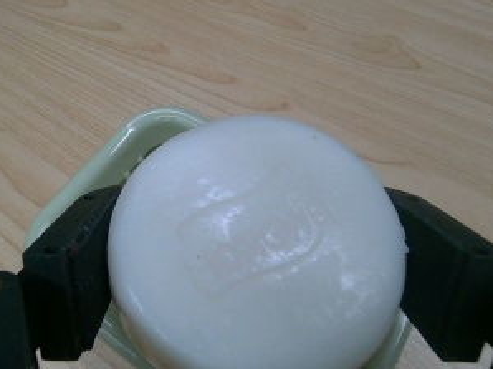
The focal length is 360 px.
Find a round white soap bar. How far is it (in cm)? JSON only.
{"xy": [258, 250], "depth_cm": 7.1}
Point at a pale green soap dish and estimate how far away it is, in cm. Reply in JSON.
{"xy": [159, 123], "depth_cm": 14.6}
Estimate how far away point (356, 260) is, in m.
0.071
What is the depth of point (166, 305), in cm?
6.9
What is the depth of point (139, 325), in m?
0.069
